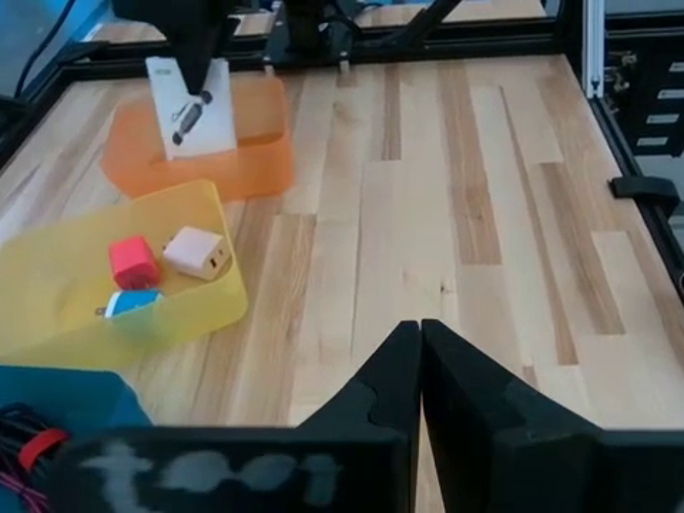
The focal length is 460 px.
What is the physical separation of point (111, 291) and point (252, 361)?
16.9cm

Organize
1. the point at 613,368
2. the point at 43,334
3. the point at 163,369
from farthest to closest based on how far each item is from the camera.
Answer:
the point at 43,334, the point at 163,369, the point at 613,368

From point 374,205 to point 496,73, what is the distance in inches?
12.17

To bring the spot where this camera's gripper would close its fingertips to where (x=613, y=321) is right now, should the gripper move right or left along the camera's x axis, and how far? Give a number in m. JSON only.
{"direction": "right", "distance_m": 0.208}

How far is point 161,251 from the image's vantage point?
46.6 centimetres

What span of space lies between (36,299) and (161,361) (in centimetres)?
13.8

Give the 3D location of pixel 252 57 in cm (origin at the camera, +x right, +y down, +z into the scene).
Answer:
(-12.9, -29.3, 69.3)

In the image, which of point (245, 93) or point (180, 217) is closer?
point (180, 217)

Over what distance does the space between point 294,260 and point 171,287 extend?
11.6 centimetres

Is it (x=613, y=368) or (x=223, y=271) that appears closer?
(x=613, y=368)

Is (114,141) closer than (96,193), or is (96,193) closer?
(114,141)

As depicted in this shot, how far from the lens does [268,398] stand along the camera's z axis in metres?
0.362

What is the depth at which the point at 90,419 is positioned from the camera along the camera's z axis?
35.7 centimetres

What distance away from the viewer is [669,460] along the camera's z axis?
0.032 metres

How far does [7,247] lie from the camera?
1.334ft

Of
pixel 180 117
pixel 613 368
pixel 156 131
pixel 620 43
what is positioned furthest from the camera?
pixel 620 43

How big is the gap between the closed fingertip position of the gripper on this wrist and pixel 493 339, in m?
0.287

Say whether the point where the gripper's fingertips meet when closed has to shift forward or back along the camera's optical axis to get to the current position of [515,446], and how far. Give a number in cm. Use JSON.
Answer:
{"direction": "back", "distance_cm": 5.6}

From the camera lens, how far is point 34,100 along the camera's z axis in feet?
2.199

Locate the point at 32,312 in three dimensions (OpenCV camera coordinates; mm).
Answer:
(-268, 49, 422)

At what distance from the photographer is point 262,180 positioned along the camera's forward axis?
0.506m

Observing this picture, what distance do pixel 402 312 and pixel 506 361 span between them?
3.72 inches

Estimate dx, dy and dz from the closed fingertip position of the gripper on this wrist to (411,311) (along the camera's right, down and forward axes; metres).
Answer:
(0.041, 0.027, 0.289)

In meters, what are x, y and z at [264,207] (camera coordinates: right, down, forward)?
(-0.082, -0.053, 0.506)

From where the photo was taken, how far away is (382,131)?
0.570m

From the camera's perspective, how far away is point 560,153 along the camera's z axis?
20.14 inches

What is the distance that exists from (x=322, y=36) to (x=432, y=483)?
0.605 m
